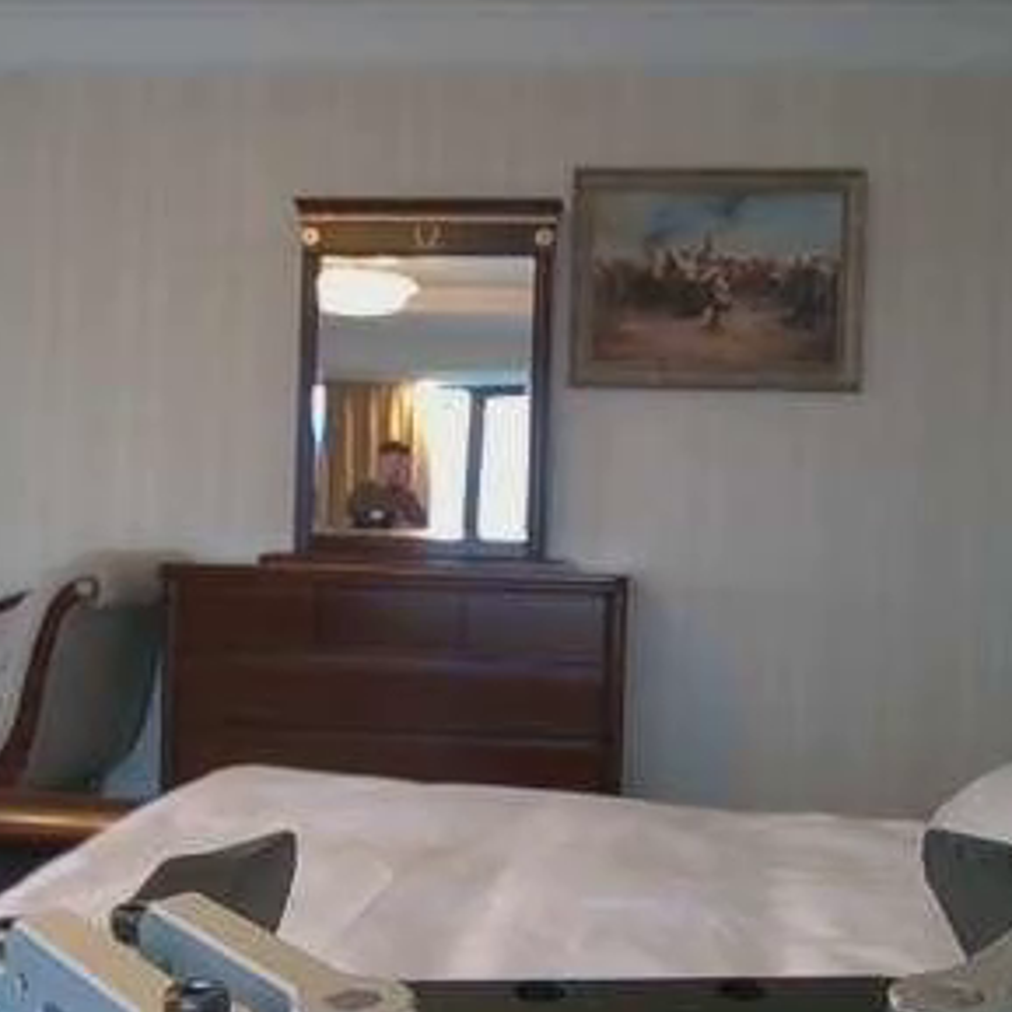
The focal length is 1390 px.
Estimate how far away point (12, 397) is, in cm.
371.6
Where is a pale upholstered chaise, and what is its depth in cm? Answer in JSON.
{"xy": [22, 691], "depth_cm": 303.8}
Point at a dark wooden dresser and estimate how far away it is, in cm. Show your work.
Pixel: (428, 674)
Edges: (162, 673), (621, 677)
Apparent size = sqrt((621 - 162)**2 + (677 - 673)**2) = 459 px
Real size ~ 108.2 cm
Distance = focal length * real size / apparent size = 1390 * 108.2 / 459 = 327.7 cm
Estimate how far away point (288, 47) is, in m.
3.666
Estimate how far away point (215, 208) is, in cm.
367.9
